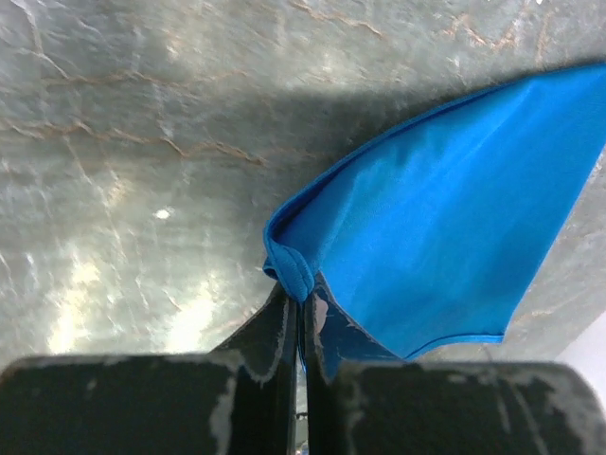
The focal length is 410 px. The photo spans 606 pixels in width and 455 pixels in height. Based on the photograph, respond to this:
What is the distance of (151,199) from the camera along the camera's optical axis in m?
0.146

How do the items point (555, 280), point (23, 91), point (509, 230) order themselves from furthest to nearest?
point (555, 280) > point (509, 230) > point (23, 91)

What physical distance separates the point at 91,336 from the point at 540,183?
10.55 inches

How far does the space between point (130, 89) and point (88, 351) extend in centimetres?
11.7

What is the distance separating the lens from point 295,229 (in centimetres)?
16.7

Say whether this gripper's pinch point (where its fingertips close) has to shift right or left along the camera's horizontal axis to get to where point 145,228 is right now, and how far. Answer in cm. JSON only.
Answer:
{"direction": "left", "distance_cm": 5.8}

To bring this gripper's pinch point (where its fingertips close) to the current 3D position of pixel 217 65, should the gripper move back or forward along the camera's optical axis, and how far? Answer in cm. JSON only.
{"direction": "back", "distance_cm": 2.1}

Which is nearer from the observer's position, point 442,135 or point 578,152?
point 442,135

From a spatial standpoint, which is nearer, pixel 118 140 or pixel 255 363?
pixel 255 363

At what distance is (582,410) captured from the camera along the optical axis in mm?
31

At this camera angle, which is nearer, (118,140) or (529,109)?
(118,140)

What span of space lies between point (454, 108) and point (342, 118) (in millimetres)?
60

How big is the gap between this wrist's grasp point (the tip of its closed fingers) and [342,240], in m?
0.046

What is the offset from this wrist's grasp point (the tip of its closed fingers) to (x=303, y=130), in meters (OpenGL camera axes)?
(0.001, 0.056, -0.009)

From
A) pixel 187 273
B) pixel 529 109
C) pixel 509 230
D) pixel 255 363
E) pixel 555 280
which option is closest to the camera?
pixel 255 363

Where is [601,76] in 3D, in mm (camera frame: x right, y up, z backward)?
(162, 82, -218)

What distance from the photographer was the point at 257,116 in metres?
0.145

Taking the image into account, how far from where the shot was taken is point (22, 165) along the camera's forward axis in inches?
4.71

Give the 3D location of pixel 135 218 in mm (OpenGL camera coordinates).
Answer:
(-60, 3, -148)

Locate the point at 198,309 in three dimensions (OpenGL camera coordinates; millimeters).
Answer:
(-49, -39, -193)

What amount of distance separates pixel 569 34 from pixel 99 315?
25.0cm

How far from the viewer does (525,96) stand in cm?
19.9

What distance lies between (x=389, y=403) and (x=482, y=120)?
19.0cm

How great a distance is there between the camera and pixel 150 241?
15.7cm

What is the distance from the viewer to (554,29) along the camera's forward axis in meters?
0.189

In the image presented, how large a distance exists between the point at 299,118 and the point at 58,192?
86 millimetres

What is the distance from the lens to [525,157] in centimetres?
23.7
